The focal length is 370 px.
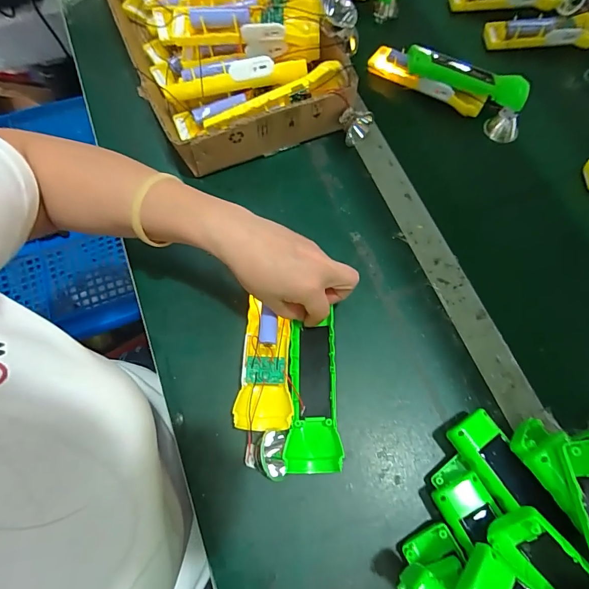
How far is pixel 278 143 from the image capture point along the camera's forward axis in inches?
18.20

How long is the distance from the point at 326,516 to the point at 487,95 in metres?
0.539

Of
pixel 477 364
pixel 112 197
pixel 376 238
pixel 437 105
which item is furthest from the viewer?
pixel 437 105

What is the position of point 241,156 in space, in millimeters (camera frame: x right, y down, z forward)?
(-60, -160, 457)

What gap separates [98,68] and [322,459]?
1.899 feet

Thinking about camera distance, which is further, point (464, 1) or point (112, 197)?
point (464, 1)

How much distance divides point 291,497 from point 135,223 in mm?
272

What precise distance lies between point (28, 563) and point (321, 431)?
0.719ft

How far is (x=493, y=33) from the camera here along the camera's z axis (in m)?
0.556

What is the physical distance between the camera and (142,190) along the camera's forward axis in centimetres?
32.3

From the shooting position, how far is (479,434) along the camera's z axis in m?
0.302

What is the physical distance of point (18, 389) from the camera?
0.698ft

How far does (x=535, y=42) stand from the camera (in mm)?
548

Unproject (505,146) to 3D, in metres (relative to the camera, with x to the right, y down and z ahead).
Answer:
(0.293, -0.202, 0.512)

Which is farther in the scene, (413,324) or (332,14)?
(332,14)

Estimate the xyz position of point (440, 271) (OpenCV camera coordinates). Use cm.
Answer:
(16.3, -2.4, 40.6)

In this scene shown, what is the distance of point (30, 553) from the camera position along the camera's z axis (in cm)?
18.4

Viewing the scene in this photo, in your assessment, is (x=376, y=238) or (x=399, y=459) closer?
(x=399, y=459)

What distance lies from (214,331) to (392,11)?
56.7cm

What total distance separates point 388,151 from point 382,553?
0.442 metres

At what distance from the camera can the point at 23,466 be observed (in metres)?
0.200

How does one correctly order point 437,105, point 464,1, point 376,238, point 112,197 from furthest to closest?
point 464,1, point 437,105, point 376,238, point 112,197

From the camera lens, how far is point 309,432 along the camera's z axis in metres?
0.336
